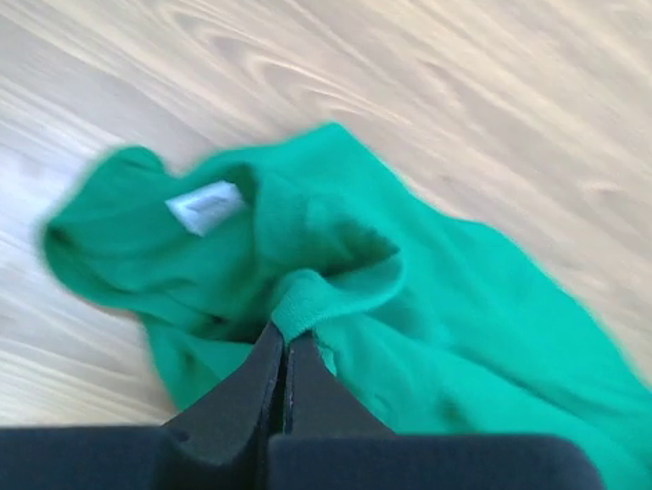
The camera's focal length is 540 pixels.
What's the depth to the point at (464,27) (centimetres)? ~43.3cm
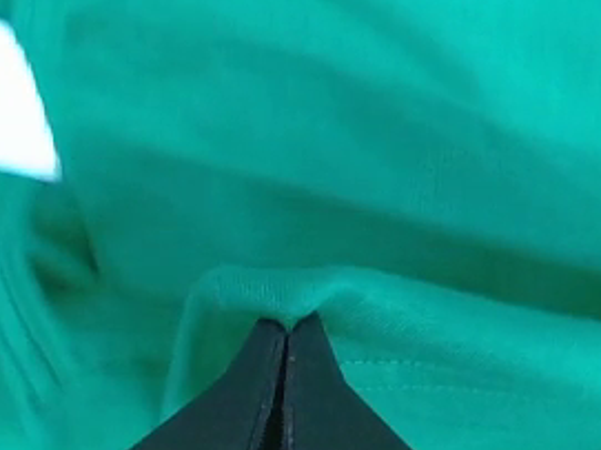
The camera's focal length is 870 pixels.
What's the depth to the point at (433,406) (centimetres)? ~24.1cm
